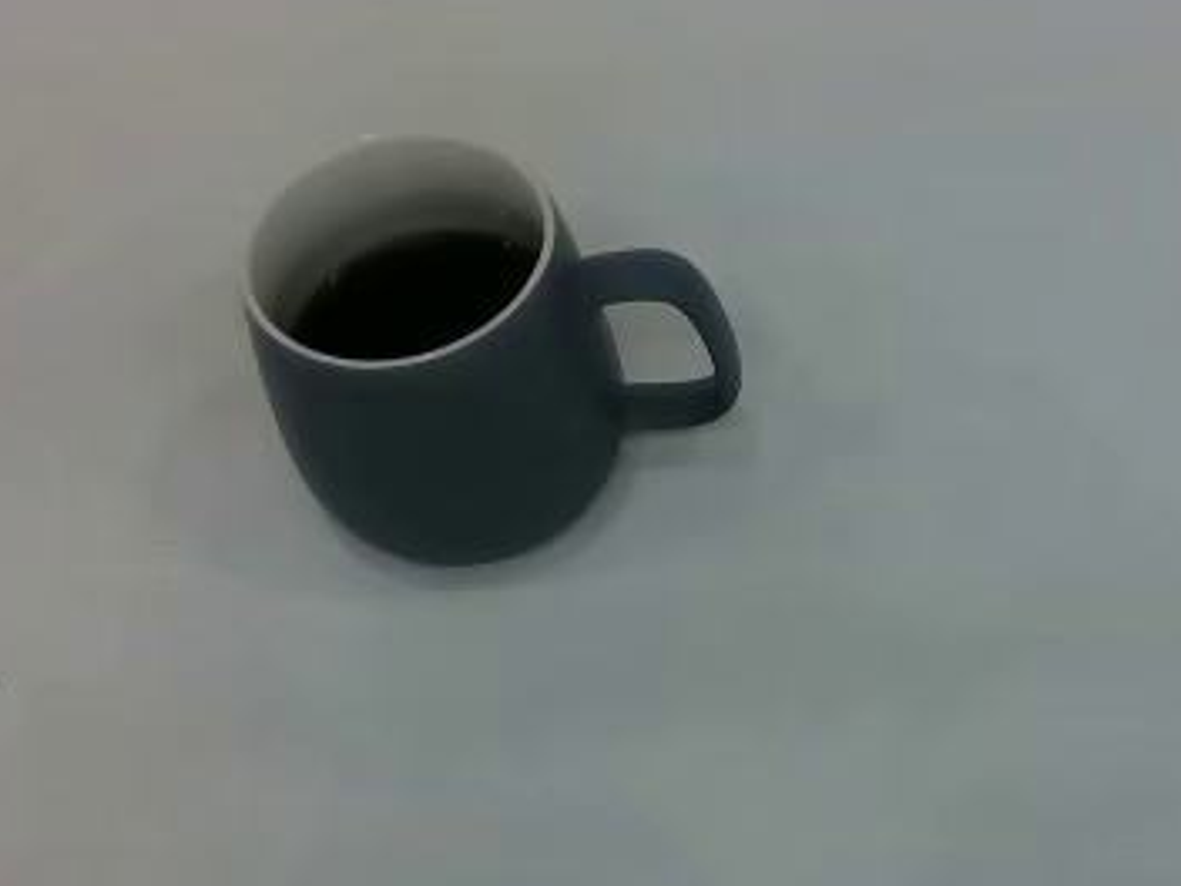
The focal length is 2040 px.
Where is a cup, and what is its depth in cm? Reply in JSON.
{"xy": [437, 437], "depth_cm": 52.3}
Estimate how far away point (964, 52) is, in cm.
66.2
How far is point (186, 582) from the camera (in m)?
0.572
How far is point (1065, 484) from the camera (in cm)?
57.8
